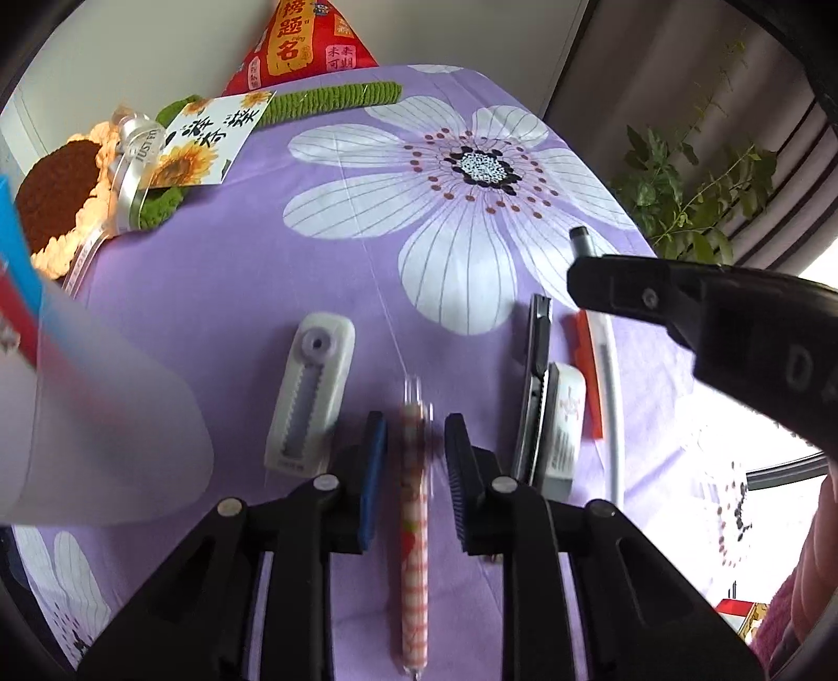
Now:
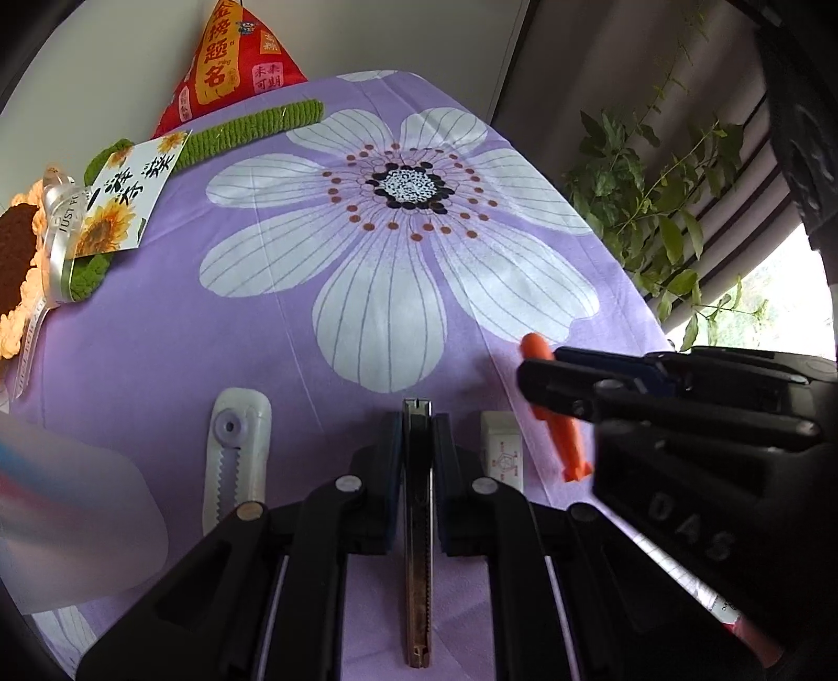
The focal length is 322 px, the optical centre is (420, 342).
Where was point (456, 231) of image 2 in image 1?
[524, 211]
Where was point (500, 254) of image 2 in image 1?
[561, 235]
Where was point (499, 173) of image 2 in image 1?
[559, 169]
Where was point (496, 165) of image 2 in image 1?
[556, 162]
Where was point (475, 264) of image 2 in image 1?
[540, 239]
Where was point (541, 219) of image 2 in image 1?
[595, 212]
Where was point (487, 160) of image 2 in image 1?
[548, 156]
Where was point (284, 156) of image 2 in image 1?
[365, 127]
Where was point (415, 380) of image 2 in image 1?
[489, 327]
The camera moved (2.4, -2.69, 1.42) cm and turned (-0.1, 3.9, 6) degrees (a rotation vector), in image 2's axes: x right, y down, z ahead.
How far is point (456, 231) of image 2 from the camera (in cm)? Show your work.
In image 1: (524, 211)
Lens distortion: too large to triangulate
Depth by eye ≈ 17.5 cm
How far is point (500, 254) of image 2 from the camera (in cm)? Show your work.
In image 1: (561, 235)
Lens distortion: too large to triangulate
Depth by eye ≈ 17.2 cm
